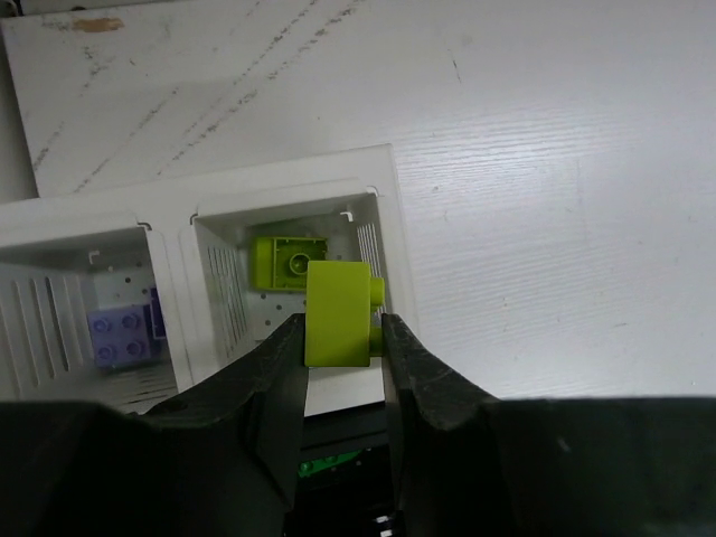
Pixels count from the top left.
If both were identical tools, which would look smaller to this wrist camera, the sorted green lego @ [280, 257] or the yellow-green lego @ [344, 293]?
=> The sorted green lego.
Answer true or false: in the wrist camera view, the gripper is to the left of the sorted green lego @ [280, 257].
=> False.
